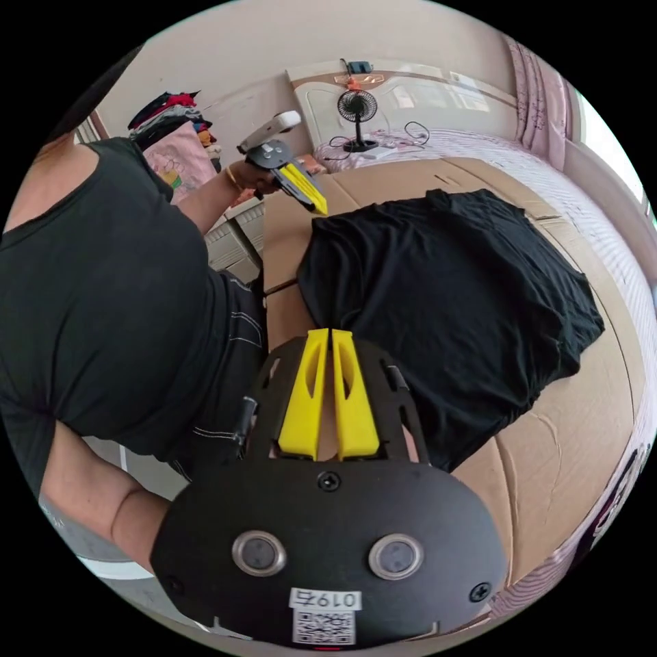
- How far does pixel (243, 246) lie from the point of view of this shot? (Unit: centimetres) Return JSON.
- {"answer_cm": 109.9}
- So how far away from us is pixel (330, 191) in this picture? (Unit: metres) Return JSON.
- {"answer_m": 0.549}
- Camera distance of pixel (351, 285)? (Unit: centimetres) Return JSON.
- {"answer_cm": 34.0}
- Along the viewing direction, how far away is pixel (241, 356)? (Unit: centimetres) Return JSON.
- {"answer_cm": 32.5}
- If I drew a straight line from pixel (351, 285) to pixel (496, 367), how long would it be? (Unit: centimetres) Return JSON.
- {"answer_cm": 27.1}
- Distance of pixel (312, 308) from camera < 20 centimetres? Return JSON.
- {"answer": false}
